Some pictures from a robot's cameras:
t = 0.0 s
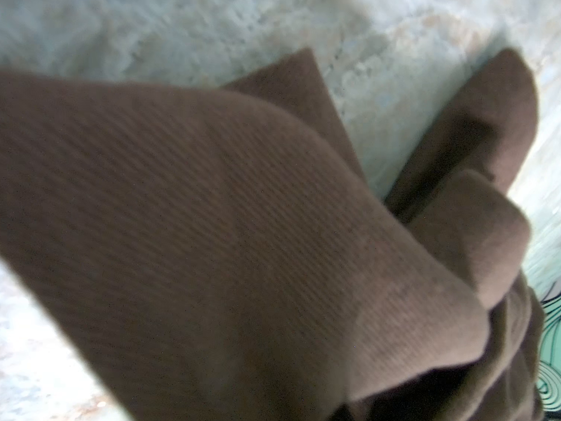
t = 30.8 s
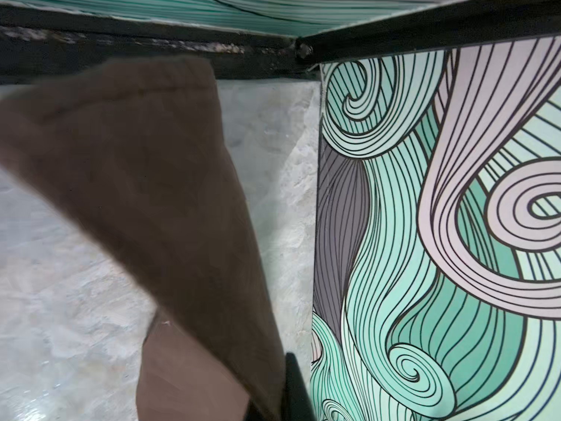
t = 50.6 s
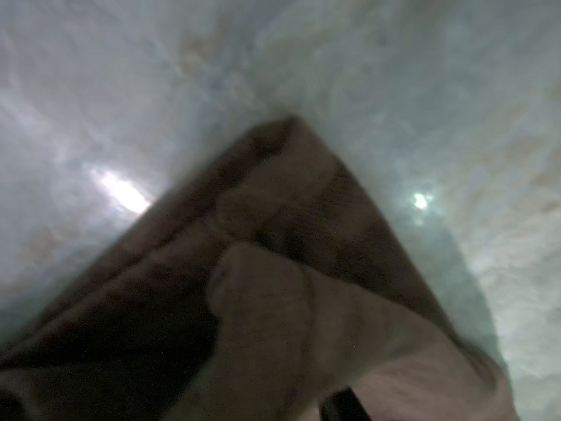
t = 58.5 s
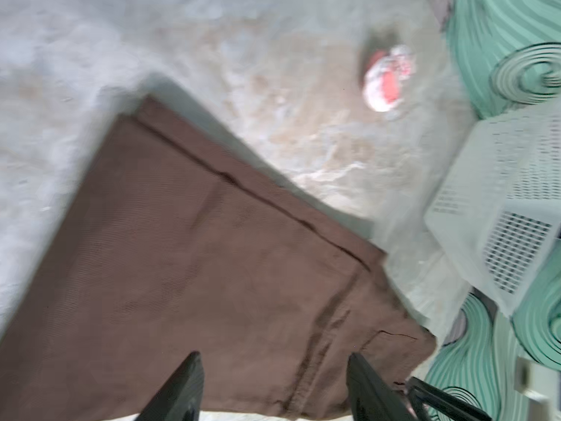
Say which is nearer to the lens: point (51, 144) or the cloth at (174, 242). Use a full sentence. Checking point (51, 144) against the cloth at (174, 242), the one with less depth is point (51, 144).
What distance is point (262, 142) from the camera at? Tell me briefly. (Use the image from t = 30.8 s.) In camera coordinates, point (262, 142) has a depth of 30 centimeters.
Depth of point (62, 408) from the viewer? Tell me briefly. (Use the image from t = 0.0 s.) Point (62, 408) sits 10 centimeters from the camera.
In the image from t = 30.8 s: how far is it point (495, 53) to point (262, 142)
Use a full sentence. Measured in 3D, the distance from point (495, 53) to point (262, 142) is 23 centimeters.
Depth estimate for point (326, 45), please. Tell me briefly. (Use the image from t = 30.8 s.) The camera sees point (326, 45) at a depth of 32 centimeters.
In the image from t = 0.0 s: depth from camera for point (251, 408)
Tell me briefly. Point (251, 408) is at a depth of 7 centimeters.
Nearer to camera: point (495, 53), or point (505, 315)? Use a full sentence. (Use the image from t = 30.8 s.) Measured from the camera, the closer of point (495, 53) and point (505, 315) is point (495, 53).
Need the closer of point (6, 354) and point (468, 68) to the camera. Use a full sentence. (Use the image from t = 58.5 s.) Comparing how far point (6, 354) and point (468, 68) are from the camera, the nearer is point (6, 354).
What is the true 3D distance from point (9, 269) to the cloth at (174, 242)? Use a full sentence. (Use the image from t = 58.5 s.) The straight-line distance between point (9, 269) and the cloth at (174, 242) is 11 centimeters.
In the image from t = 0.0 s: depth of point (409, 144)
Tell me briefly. Looking through the camera, point (409, 144) is about 11 centimeters away.
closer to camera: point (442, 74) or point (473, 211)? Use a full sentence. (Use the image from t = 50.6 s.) Of point (442, 74) and point (473, 211), the lower depth value goes to point (442, 74).
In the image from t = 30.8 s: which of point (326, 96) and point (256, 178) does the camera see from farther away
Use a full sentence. In terms of distance to the camera, between point (326, 96) and point (256, 178) the larger belongs to point (326, 96).
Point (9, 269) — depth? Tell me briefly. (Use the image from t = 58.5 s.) Point (9, 269) appears at a camera distance of 17 centimeters.
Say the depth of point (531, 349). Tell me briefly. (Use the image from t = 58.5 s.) The camera sees point (531, 349) at a depth of 60 centimeters.
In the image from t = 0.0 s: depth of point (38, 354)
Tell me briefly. The distance from the camera to point (38, 354) is 8 centimeters.
